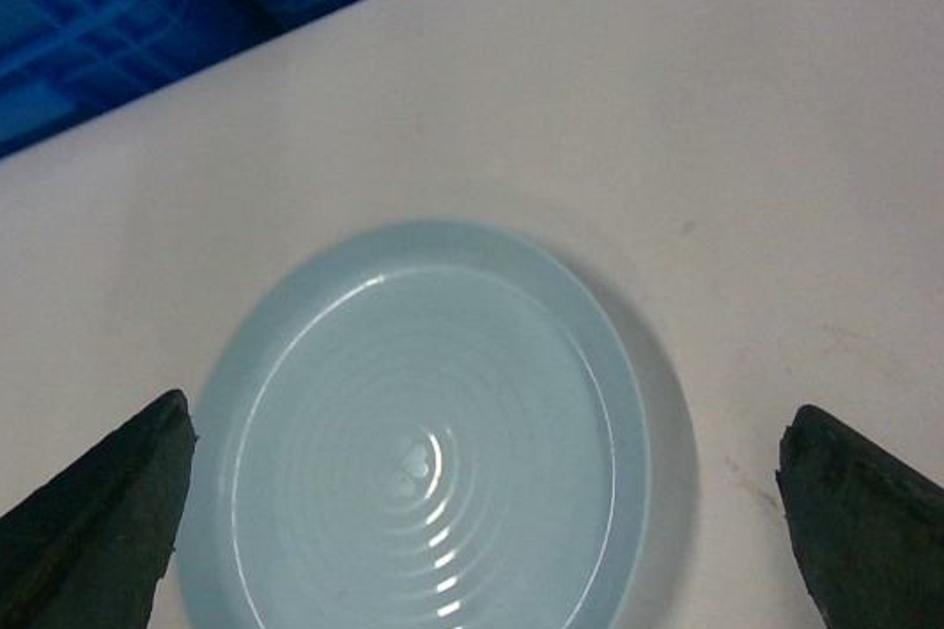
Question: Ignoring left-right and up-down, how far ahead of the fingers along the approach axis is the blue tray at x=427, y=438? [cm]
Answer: approximately 11 centimetres

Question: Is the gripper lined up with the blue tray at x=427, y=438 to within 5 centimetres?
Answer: no

